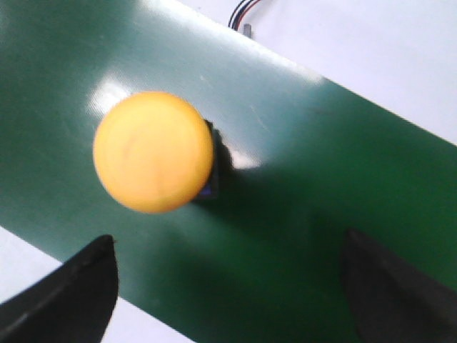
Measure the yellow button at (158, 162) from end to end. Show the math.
Real size ≈ 3.8 cm
Edge pixels: (126, 98), (180, 206)
Size in the image = sqrt((180 - 126)^2 + (206 - 98)^2) = 121 px
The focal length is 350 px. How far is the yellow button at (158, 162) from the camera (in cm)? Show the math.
Depth = focal length * real size / size in the image = 350 * 3.8 / 121 = 11.0 cm
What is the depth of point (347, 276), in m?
0.114
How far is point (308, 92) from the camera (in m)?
0.181
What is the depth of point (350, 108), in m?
0.179
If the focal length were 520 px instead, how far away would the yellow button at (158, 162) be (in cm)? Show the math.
Depth = focal length * real size / size in the image = 520 * 3.8 / 121 = 16.3 cm
